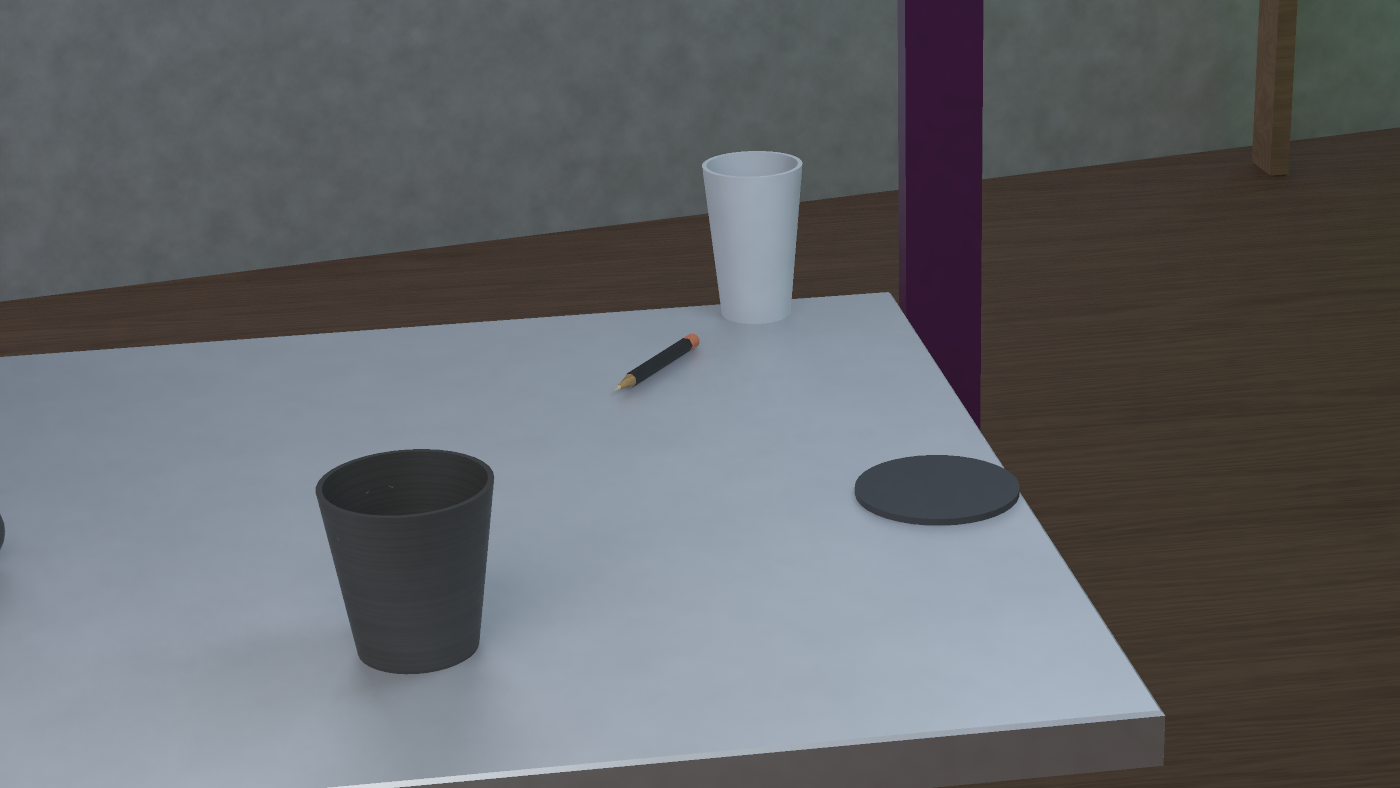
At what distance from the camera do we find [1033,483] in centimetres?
326.3

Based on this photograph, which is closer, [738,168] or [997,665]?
[997,665]

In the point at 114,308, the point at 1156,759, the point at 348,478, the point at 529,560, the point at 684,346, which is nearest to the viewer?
the point at 1156,759

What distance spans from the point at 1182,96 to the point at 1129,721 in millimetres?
3726

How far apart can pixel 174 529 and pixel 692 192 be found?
3.143 m

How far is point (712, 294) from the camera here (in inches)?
159.40

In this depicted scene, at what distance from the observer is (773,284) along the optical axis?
1647 millimetres

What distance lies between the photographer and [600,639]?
3.999 feet

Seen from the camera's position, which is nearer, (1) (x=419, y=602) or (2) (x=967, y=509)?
(1) (x=419, y=602)

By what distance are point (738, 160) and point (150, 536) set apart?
51.2cm

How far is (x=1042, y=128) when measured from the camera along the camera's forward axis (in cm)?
464.2

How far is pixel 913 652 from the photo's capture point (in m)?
1.194

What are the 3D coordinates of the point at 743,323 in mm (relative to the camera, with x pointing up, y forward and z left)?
(47, 1658, -29)

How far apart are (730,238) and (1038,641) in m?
0.509

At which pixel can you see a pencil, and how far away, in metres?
[659,361], 1.572 metres

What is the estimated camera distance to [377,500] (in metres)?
1.224

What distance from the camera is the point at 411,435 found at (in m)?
1.486

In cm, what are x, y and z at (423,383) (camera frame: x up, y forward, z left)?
(0.7, 157.0, 17.6)
